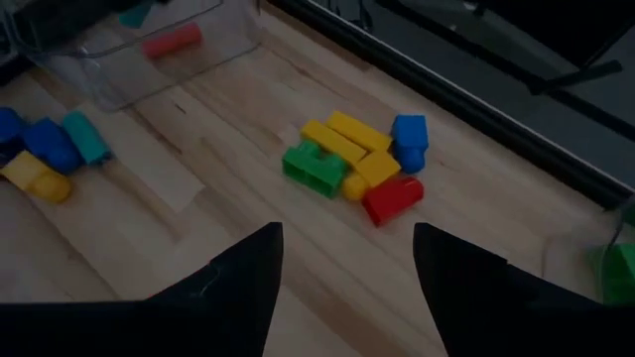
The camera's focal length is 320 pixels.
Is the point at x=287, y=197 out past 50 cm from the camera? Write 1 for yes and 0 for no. 0
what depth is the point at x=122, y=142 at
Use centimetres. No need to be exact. 38 cm.
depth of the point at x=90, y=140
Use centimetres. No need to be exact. 36 cm.
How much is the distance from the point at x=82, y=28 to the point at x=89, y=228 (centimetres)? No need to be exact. 30 cm.
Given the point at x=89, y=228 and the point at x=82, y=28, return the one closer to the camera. The point at x=89, y=228.
